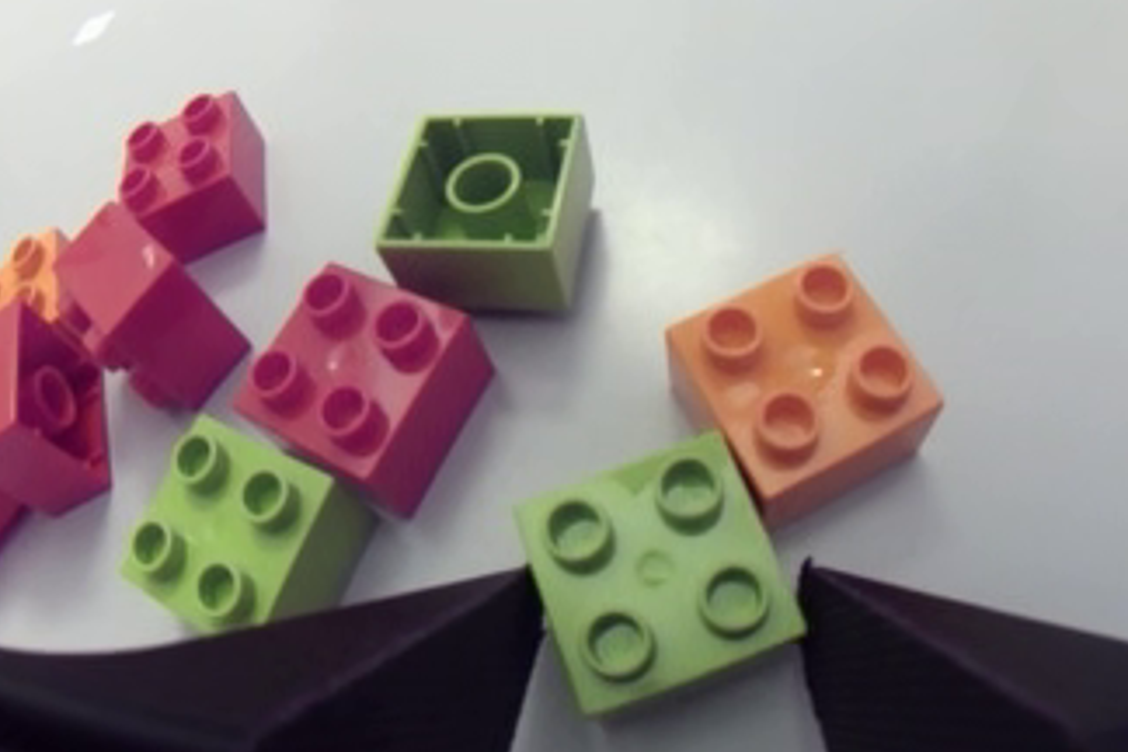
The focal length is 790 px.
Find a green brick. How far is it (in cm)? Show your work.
Pixel: (673, 607)
Opposite edges: (548, 614), (764, 534)
Span in pixels = √((764 - 548)² + (614 - 534)²) = 230 px
Physical span ≈ 3.2 cm
Distance from the camera = focal length · physical span / span in pixels = 790 · 3.2 / 230 = 11.0 cm
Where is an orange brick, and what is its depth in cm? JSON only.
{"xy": [795, 370], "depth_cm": 11.6}
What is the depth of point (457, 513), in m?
0.13
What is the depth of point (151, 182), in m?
0.14
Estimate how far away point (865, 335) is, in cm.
11.7
